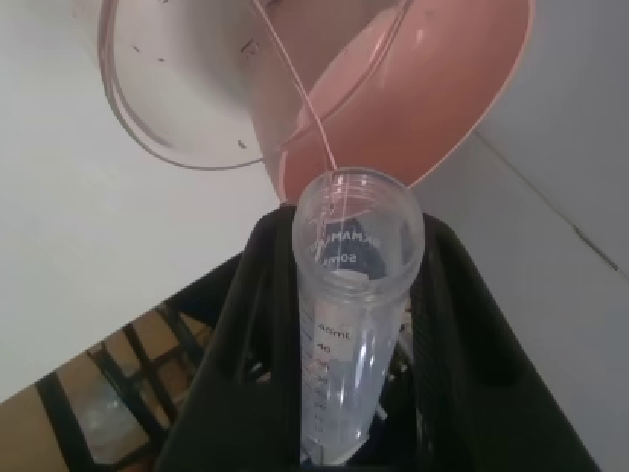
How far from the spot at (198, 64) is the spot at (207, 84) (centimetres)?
About 1.4 centimetres.
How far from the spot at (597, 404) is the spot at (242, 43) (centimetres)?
About 46.9 centimetres.
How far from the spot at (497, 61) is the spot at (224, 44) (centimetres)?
About 14.5 centimetres.
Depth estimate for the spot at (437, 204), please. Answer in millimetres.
Its depth is about 560 millimetres.
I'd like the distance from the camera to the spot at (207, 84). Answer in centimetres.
Depth: 24.9 centimetres.
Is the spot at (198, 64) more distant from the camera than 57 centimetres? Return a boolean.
false
